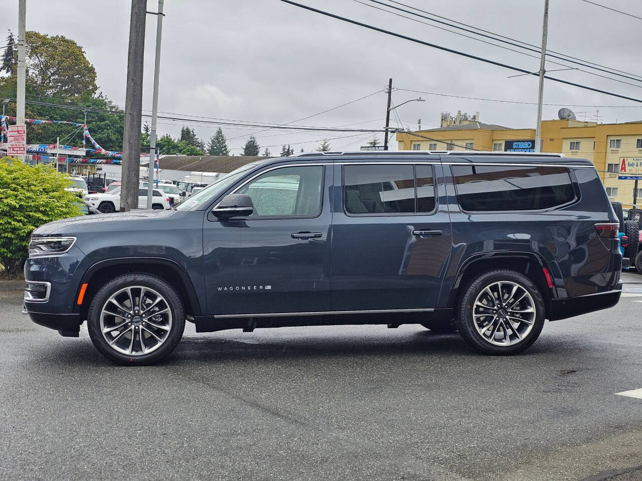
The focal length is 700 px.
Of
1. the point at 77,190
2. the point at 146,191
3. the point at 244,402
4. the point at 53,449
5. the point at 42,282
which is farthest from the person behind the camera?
the point at 146,191

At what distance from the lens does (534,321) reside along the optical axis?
676 centimetres

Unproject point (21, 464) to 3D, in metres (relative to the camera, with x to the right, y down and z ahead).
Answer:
(-1.63, 1.23, 3.84)

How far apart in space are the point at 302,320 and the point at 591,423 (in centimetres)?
260

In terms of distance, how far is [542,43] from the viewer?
28.6 meters

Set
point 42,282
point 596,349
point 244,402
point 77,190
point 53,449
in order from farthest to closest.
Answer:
1. point 77,190
2. point 596,349
3. point 42,282
4. point 244,402
5. point 53,449

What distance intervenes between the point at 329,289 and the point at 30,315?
2.64m

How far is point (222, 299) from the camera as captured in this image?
6160mm

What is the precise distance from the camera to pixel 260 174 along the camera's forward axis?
21.1 feet

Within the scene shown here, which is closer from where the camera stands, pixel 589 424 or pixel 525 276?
pixel 589 424

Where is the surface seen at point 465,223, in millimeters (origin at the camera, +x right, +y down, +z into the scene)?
(1361, -163, 6629)

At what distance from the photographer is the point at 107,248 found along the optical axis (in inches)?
237

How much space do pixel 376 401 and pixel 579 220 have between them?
9.82ft

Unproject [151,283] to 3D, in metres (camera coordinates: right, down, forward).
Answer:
(-1.46, 0.38, 6.07)

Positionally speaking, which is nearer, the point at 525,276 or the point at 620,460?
the point at 620,460

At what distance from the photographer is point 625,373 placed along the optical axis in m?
6.31

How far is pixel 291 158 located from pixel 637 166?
5086 cm

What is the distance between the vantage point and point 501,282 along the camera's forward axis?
6.73m

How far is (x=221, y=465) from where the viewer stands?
389cm

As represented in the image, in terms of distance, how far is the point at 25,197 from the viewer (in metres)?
10.8

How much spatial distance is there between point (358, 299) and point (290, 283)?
0.64 meters

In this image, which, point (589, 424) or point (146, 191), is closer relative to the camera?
point (589, 424)

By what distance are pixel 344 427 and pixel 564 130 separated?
65831mm
